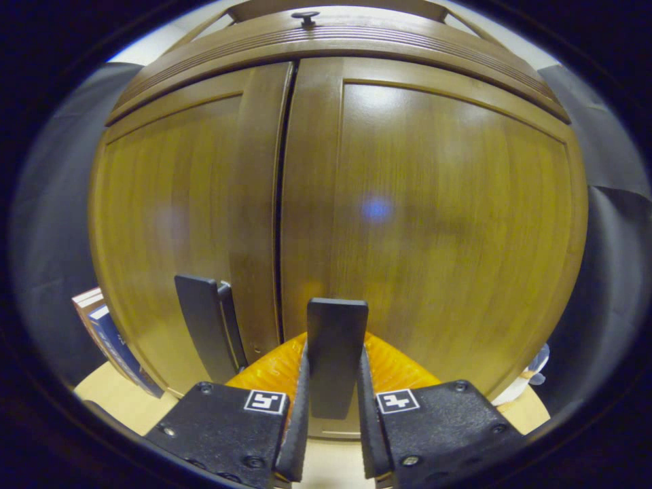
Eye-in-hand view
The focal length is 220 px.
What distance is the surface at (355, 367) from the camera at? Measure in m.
0.110m
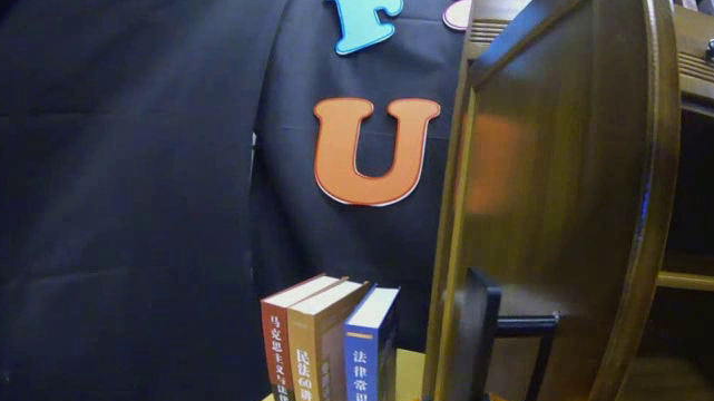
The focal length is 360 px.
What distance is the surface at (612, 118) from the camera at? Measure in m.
0.105m
